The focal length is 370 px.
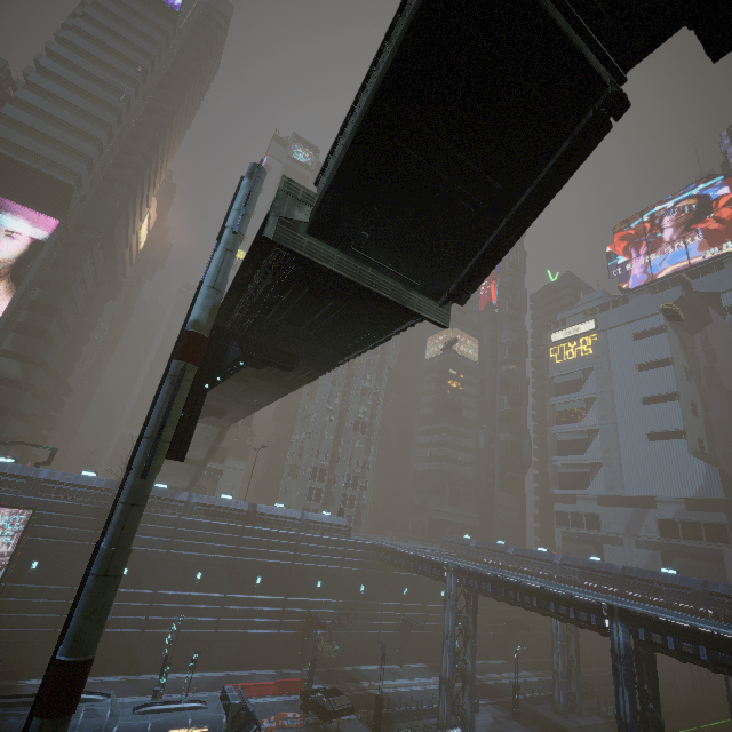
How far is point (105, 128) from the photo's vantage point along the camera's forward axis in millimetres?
47375

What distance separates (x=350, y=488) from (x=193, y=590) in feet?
93.9

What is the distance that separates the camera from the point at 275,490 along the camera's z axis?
219 feet

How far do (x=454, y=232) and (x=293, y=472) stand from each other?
204 ft

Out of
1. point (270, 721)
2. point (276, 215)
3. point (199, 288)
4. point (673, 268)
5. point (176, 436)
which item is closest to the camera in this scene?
point (276, 215)

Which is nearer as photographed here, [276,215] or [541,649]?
[276,215]

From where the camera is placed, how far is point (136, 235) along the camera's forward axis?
67.6m

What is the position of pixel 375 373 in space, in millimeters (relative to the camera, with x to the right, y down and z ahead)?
(1786, 1366, 67250)

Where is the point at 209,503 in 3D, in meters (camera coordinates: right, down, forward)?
(-15.32, 13.52, 35.91)

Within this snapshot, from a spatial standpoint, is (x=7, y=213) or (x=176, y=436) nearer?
(x=176, y=436)

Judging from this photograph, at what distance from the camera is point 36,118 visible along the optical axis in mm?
43250

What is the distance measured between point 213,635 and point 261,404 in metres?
24.5

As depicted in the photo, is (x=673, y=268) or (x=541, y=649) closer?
(x=541, y=649)

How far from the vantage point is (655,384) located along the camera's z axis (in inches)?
2352

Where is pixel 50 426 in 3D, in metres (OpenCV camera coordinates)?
(-50.36, 9.60, 58.50)

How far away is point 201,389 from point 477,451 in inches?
2845

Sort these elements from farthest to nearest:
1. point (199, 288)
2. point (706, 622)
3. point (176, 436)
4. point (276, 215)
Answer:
point (706, 622)
point (199, 288)
point (176, 436)
point (276, 215)

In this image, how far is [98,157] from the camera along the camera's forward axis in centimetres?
4803

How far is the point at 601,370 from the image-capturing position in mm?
68188

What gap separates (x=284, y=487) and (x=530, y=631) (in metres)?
42.9

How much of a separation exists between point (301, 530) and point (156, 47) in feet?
232

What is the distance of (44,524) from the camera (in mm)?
29156

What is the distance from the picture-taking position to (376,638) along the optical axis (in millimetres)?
40594
